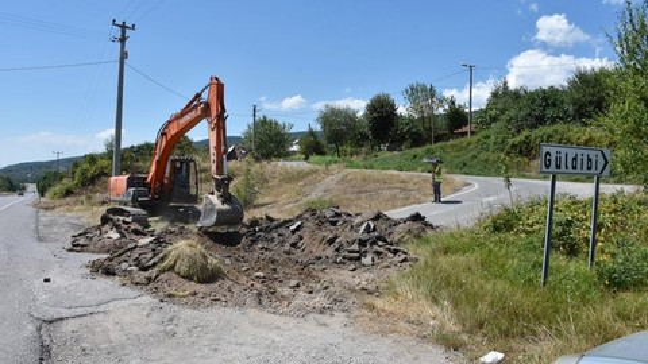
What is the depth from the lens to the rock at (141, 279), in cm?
911.7
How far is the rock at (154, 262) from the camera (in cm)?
974.2
